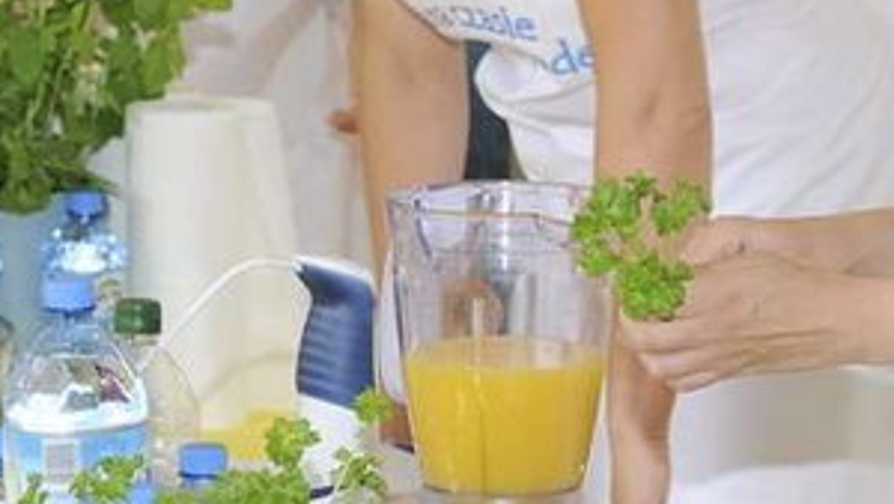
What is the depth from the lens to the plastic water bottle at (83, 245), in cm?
271.3
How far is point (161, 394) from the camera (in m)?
2.25
